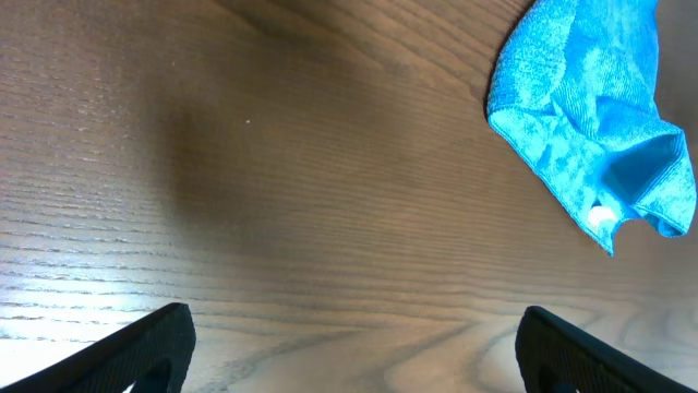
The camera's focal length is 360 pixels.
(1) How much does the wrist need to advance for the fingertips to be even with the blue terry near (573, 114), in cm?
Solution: Approx. 26.5 cm.
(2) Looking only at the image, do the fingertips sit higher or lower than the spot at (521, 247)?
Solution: The fingertips are lower in the image.
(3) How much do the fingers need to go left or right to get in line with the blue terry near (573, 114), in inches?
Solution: Best guess: 8.3 in right.
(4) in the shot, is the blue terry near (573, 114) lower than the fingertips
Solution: No.
